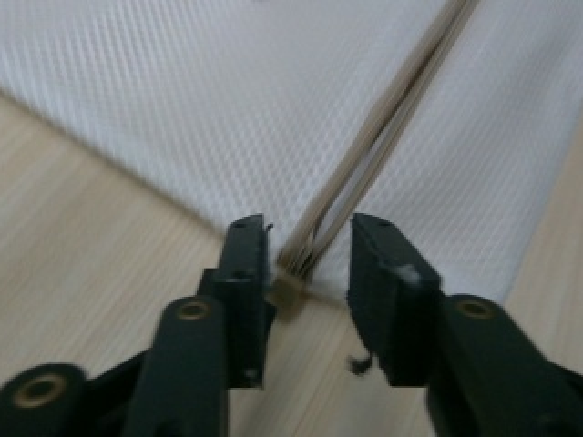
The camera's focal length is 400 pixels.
<question>Out of the surface at 290,284 and the stick at 374,137, which is closer in?</question>
<answer>surface at 290,284</answer>
<question>Camera distance of the surface at 252,264? (Unit: cm) Digits only.</question>
<answer>8.0</answer>
<question>Am I right that the surface at 261,401 is closer to the camera than the surface at 230,312, or not? Reply YES or NO.</question>
<answer>NO</answer>
<question>The surface at 170,50 — depth? (Unit: cm) Digits only.</question>
<answer>18.1</answer>
<question>Which one is closer up, the surface at 170,215 or the surface at 496,113?</question>
<answer>surface at 170,215</answer>
<question>How long would a straight line from the surface at 230,312 to the surface at 170,50 be? (Unit: cm) Digits only.</question>
<answer>15.0</answer>
